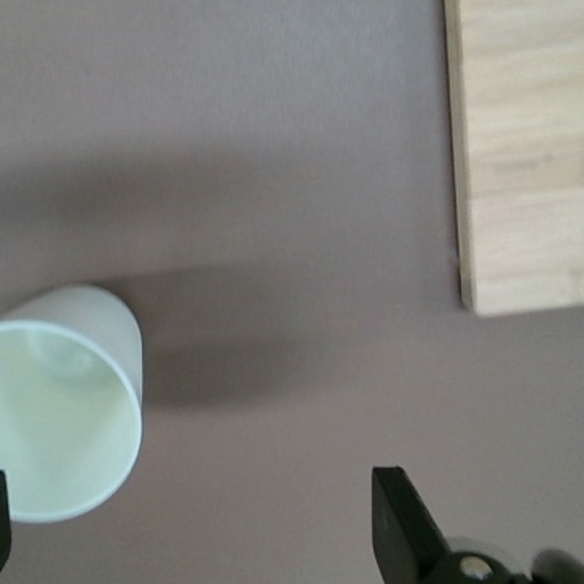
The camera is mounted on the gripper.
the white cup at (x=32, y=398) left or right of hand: Left
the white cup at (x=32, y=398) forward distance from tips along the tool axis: 10 cm
